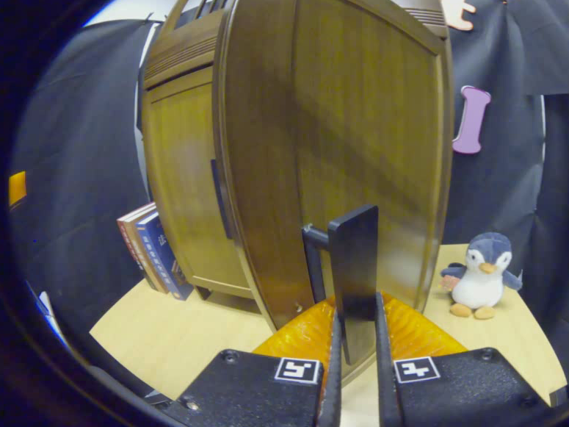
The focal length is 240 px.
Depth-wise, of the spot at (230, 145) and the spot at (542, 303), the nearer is the spot at (230, 145).
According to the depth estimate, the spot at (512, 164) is 55.1 cm from the camera.
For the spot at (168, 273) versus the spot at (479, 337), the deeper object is the spot at (168, 273).
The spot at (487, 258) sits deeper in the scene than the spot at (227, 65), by 22.6 cm.
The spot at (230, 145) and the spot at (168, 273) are 63.0 cm apart.
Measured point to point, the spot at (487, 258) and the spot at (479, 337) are 21.6 cm apart.
